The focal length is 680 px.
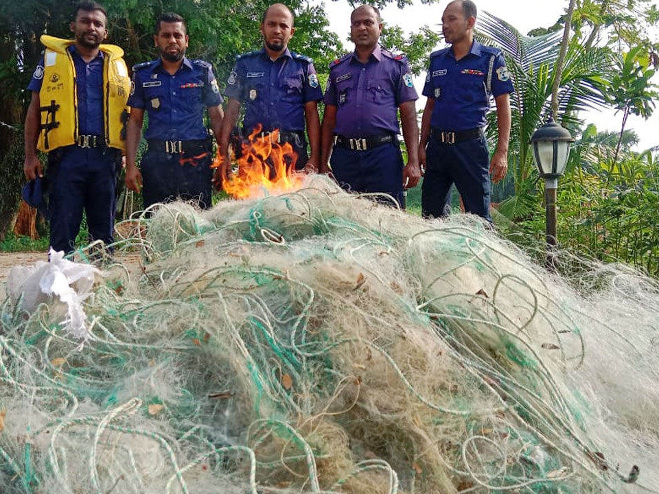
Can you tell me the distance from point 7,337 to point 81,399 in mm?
576

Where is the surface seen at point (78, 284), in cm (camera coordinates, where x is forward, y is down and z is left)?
(284, 16, 105)

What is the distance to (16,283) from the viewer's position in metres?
2.86

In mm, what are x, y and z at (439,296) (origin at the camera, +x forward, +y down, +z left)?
(2597, 188, -422)

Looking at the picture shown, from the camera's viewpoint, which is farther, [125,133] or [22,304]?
[125,133]

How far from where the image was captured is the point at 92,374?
95.0 inches

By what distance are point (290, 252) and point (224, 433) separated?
0.99 meters

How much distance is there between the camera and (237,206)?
3765mm

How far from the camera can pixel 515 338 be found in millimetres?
2419

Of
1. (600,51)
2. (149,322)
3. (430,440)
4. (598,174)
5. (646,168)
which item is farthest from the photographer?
(600,51)

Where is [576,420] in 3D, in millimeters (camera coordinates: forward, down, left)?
(2289, 586, -834)

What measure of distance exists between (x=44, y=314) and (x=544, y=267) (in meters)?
2.84

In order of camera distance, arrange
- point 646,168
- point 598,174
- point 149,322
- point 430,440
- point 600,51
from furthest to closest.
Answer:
point 600,51 > point 598,174 > point 646,168 > point 149,322 > point 430,440

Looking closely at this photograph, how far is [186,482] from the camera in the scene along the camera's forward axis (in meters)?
1.89

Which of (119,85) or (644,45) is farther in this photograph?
(644,45)

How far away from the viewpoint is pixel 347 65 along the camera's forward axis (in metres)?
5.33

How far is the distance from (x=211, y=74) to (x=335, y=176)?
1.24 m

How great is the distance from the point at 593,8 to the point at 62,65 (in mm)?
7768

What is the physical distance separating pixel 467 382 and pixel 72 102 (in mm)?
3775

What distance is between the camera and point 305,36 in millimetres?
16361

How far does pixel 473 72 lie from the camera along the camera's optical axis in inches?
203

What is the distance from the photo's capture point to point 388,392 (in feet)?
7.05

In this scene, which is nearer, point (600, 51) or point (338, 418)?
point (338, 418)
